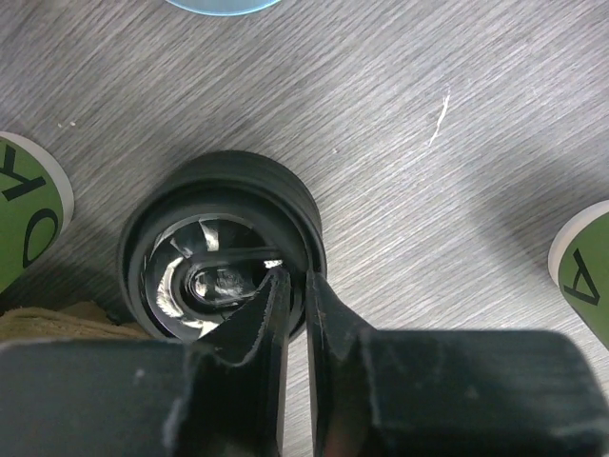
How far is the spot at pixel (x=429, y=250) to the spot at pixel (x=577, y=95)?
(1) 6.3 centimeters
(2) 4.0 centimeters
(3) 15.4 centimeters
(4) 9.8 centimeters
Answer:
4
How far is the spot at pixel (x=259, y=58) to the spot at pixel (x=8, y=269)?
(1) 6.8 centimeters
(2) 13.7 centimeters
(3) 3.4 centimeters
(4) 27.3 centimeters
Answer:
2
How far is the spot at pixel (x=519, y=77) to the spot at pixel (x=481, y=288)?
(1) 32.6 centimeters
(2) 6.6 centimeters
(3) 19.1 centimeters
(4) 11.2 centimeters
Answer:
4
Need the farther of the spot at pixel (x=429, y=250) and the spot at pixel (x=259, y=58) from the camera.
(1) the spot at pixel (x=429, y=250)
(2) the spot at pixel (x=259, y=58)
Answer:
1
